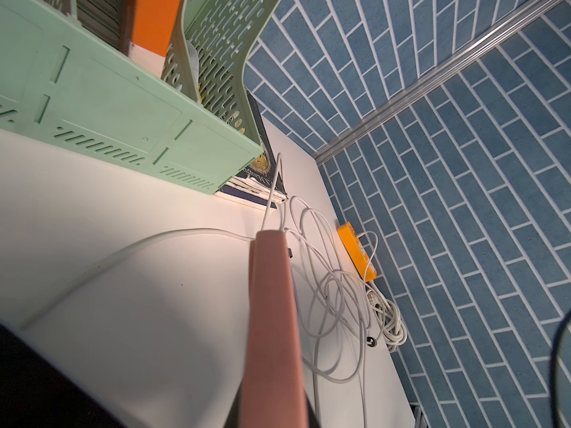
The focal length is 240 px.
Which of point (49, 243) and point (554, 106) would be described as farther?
point (554, 106)

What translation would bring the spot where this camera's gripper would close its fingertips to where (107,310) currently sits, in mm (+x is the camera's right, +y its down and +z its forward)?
(-113, 4, 57)

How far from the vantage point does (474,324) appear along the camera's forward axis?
0.553 m

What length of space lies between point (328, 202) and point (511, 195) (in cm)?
39.3

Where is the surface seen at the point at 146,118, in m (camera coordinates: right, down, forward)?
(-0.102, -0.065, 0.173)

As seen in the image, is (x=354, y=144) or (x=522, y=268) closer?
(x=522, y=268)

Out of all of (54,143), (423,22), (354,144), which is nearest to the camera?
(54,143)

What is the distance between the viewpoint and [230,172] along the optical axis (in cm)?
25.9

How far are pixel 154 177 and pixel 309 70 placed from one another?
0.422 metres

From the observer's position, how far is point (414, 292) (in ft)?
2.049

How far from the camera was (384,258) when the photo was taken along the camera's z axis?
2.209 feet

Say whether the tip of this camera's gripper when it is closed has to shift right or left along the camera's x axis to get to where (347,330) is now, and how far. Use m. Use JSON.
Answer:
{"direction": "right", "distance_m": 0.118}

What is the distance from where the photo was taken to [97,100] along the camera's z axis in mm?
150

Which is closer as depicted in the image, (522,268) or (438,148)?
(522,268)

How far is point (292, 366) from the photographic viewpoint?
0.173 ft

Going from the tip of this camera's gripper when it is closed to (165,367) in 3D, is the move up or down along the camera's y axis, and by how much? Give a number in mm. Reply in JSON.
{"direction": "down", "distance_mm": 48}

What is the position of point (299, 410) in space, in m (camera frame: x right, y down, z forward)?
(0.003, 0.038, 0.047)

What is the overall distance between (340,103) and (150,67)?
561 millimetres

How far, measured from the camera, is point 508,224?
1.796 feet

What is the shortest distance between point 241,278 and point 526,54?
754mm

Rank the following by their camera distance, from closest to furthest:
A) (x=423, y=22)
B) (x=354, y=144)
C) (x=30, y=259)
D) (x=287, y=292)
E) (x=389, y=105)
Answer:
(x=287, y=292) < (x=30, y=259) < (x=423, y=22) < (x=389, y=105) < (x=354, y=144)

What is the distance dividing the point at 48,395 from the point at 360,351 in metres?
0.447

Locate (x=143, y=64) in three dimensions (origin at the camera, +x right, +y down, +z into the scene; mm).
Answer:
(-90, -88, 150)

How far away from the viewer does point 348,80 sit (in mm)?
582

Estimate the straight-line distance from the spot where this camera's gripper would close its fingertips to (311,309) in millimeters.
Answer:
284

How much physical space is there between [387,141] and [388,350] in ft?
1.699

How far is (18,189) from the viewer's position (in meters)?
0.139
